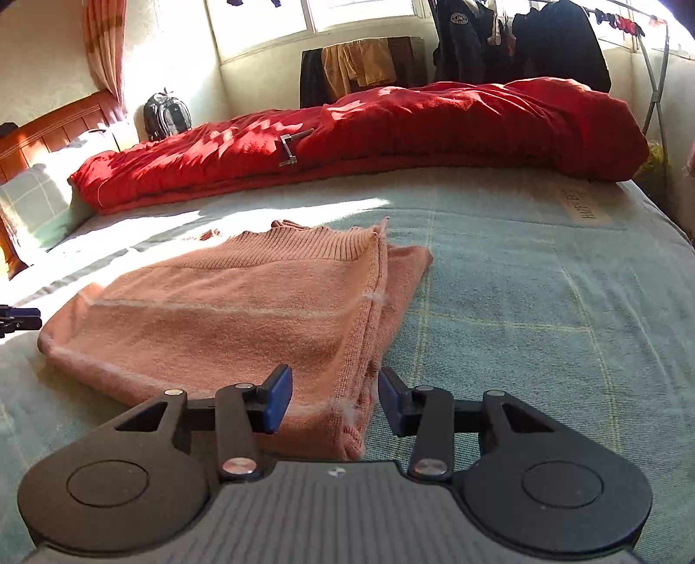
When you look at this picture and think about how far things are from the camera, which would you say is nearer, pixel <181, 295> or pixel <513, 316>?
The closer one is pixel <513, 316>.
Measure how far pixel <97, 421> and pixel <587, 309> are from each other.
Straight line: 0.470 m.
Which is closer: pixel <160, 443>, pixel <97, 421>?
Pixel <160, 443> is closest.
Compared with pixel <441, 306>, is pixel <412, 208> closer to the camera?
No.
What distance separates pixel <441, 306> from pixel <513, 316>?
They're about 0.066 m apart.
